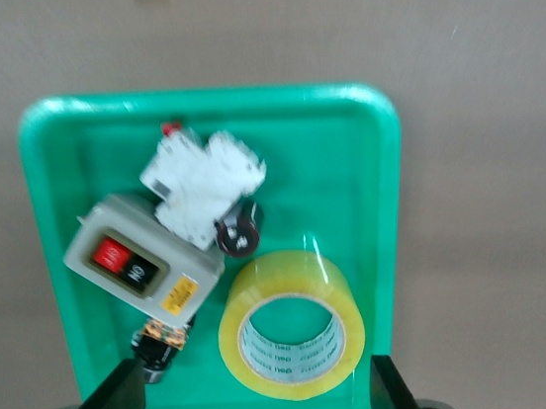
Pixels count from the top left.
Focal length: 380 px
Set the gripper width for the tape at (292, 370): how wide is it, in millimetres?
108 mm.
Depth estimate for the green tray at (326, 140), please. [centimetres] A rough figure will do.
29 cm.
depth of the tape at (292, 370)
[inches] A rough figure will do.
12 in.
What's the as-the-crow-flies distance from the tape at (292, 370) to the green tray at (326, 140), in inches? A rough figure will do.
7 in.
